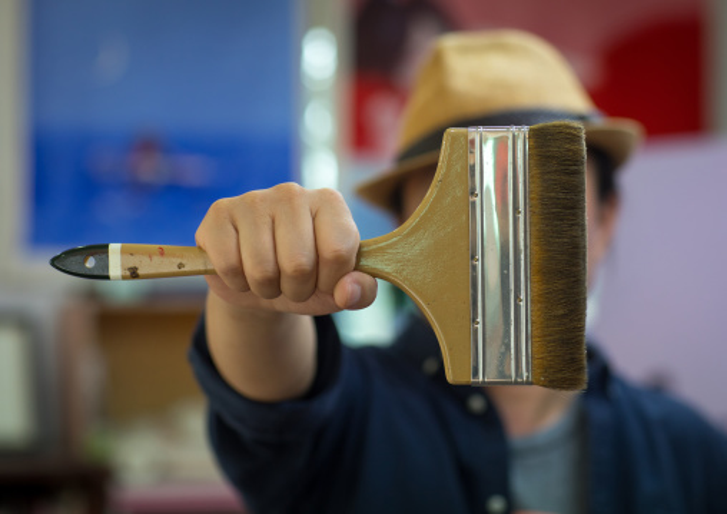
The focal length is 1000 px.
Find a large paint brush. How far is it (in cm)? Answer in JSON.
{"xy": [462, 255], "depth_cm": 54.4}
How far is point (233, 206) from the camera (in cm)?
54.2
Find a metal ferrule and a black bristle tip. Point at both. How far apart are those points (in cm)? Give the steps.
Metal ferrule: pixel (500, 255), depth ~ 54.0 cm
Black bristle tip: pixel (557, 254), depth ~ 53.8 cm
Gap in the image plane ~ 3.1 cm
Depth gap = 54.0 - 53.8 = 0.2 cm
Distance = sqrt(gap in the image plane**2 + depth gap**2) = sqrt(3.1**2 + 0.2**2) = 3.1 cm
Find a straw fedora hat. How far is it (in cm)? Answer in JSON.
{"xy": [494, 102], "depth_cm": 78.9}
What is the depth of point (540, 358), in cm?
53.6
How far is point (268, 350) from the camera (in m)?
0.642
